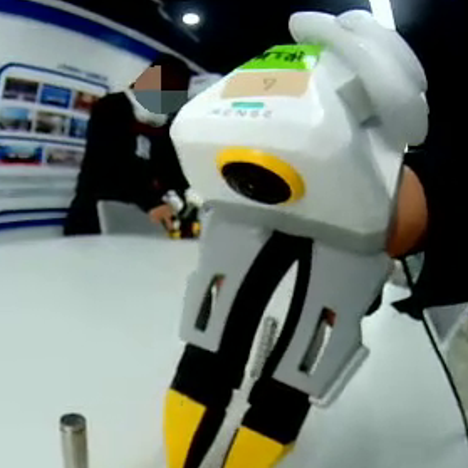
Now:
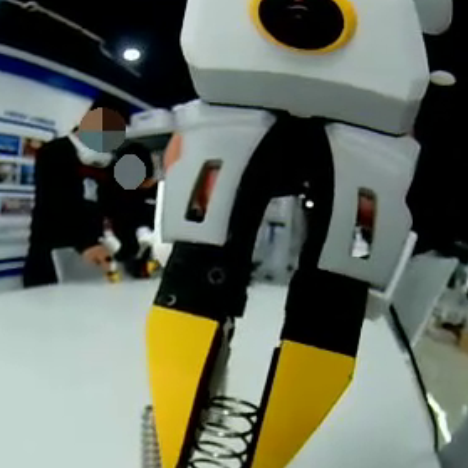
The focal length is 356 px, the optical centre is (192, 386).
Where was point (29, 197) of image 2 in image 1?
[77, 149]
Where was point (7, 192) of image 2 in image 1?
[55, 142]
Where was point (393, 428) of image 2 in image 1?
[427, 410]
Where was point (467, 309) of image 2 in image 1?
out of view
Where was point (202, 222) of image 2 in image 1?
moved
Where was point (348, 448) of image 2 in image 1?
[384, 420]
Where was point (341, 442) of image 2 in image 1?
[378, 413]
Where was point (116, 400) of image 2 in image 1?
[160, 345]
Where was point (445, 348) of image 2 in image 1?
out of view
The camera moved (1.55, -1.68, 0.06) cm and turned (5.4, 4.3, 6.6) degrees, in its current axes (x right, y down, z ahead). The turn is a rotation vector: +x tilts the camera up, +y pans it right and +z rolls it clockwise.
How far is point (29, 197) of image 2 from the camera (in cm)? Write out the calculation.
In image 1: (77, 149)
Lens distortion: too large to triangulate
Estimated depth: about 213.0 cm
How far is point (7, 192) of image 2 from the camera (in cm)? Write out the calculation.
In image 1: (55, 142)
Lens distortion: too large to triangulate
Estimated depth: about 195.1 cm
